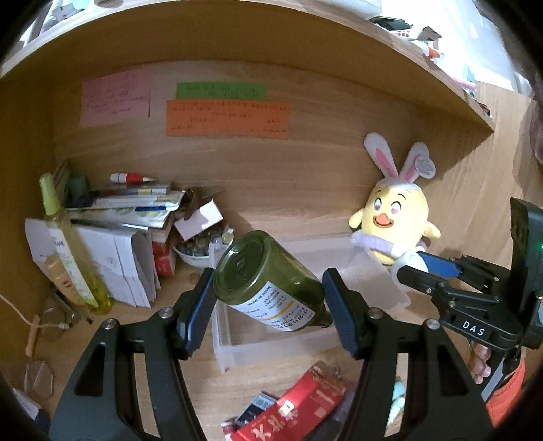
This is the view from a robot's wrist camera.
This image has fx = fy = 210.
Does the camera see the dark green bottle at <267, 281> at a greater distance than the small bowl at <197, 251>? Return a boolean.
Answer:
false
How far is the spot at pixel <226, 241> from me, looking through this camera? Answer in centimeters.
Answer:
34.0
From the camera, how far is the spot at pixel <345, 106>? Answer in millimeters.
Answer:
336
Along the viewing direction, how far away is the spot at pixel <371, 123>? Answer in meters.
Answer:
0.363
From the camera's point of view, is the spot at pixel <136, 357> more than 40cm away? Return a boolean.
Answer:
false
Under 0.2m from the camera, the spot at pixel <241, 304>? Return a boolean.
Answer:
true
